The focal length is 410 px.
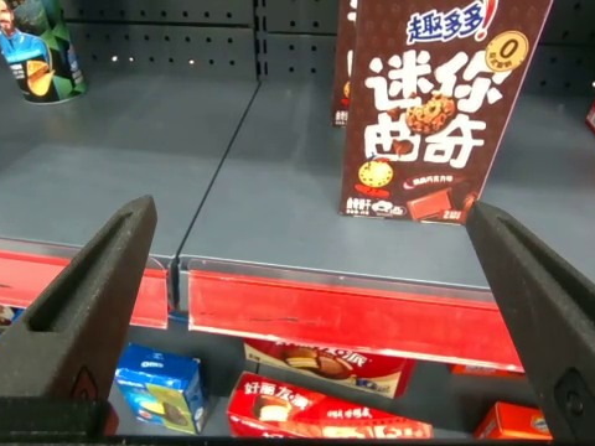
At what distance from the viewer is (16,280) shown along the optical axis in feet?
0.898

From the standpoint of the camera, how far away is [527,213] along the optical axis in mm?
299

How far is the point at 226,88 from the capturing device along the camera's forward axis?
1.479ft

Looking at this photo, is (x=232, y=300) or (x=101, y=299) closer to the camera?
(x=101, y=299)

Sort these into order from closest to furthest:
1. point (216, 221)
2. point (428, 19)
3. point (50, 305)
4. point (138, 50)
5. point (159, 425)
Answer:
1. point (50, 305)
2. point (428, 19)
3. point (216, 221)
4. point (138, 50)
5. point (159, 425)

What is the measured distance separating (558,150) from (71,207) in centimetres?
40.8

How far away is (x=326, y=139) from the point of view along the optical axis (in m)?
0.372

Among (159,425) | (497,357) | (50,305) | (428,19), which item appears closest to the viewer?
(50,305)

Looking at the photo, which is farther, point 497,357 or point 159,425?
point 159,425

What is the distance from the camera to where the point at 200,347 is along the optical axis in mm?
662

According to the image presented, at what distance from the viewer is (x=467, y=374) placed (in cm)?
63.6

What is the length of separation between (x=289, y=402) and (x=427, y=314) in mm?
315

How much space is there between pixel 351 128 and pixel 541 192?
0.573 ft

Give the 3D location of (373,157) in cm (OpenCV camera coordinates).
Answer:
(4.8, -4.1, 25.5)

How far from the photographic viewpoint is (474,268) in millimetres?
257

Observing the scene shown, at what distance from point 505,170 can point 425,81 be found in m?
0.158

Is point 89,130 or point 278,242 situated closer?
point 278,242

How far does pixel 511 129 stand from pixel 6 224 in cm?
43.3

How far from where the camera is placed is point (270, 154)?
0.353 m

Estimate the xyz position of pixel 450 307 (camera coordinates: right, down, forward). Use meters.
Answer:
(0.090, 0.050, 0.242)

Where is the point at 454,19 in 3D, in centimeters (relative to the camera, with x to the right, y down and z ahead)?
(7.7, -10.0, 20.0)

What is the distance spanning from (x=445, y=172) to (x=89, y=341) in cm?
23.1

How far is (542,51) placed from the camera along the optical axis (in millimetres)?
413
